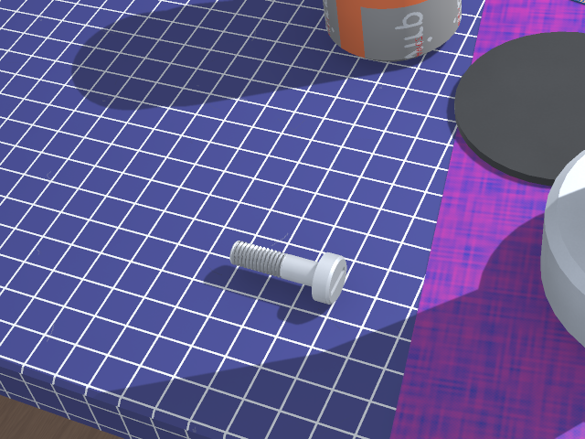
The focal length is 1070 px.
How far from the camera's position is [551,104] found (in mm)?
458

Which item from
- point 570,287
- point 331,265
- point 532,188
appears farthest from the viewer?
point 532,188

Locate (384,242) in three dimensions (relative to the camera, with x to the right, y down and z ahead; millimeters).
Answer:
(36, 9, 424)

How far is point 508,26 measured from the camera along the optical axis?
0.502 meters

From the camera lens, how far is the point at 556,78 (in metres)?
0.469

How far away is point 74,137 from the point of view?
1.598 ft

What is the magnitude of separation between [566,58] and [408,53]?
2.77 inches

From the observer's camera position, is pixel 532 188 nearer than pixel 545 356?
No

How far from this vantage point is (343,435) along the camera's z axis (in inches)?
14.51

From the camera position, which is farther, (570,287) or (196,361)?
(196,361)

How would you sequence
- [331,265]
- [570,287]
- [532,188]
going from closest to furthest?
[570,287], [331,265], [532,188]

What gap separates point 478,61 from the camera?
0.482 meters

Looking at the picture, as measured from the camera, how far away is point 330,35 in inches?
19.77

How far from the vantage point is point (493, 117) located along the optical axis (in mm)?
457

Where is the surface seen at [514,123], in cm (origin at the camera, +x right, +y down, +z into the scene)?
(9.4, -4.1, 45.3)

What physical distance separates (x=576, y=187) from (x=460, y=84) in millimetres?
105

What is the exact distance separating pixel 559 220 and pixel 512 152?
7.3cm

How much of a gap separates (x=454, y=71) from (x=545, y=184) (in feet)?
0.263

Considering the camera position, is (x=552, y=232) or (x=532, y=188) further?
(x=532, y=188)

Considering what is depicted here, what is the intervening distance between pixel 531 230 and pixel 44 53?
260 millimetres

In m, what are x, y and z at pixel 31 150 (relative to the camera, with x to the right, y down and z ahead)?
(-0.119, -0.031, 0.485)

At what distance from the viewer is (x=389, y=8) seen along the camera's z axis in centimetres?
46.6

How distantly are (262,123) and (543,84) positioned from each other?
4.91 inches
